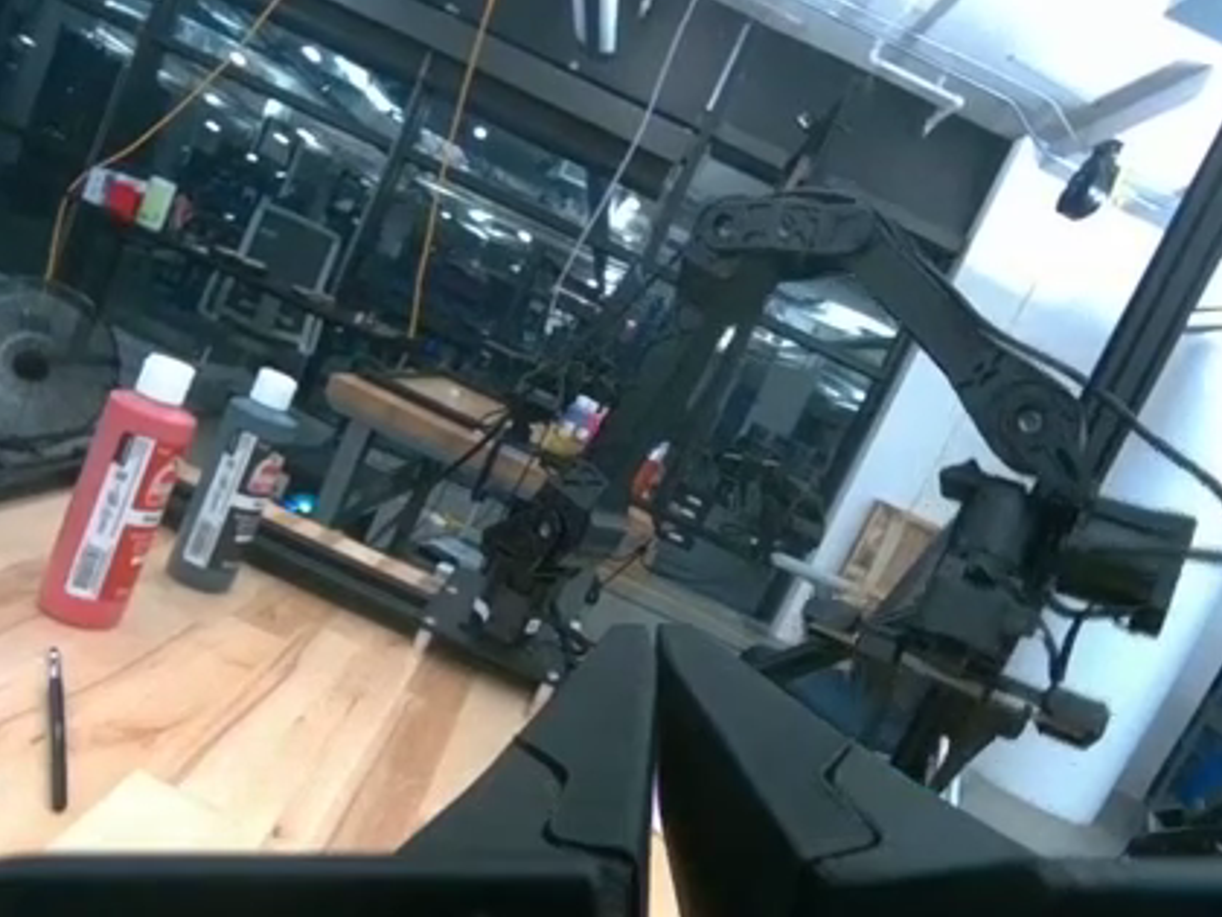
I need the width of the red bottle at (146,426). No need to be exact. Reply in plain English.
A grasp on the red bottle at (146,426) requires a jaw opening of about 5 cm.
